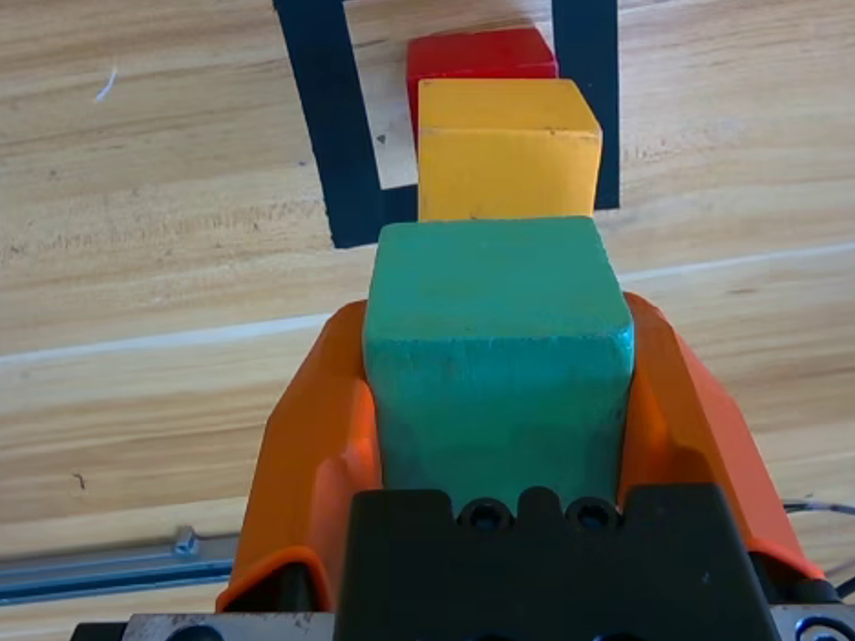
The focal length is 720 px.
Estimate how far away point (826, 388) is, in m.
0.300
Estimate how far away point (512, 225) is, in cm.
13.3
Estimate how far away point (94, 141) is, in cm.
23.5
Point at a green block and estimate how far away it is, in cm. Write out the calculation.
Pixel: (497, 333)
Edge pixels: (366, 370), (633, 360)
Size in the image = sqrt((633 - 366)**2 + (370 - 360)**2) = 267 px
Actual size ~ 4.1 cm
Distance from the camera = focal length * actual size / size in the image = 720 * 4.1 / 267 = 11.1 cm
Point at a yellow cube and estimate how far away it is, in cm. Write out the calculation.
Pixel: (510, 148)
Edge pixels: (419, 149), (600, 149)
Size in the image = 600 - 419 = 181 px
Actual size ~ 3.9 cm
Distance from the camera = focal length * actual size / size in the image = 720 * 3.9 / 181 = 15.5 cm
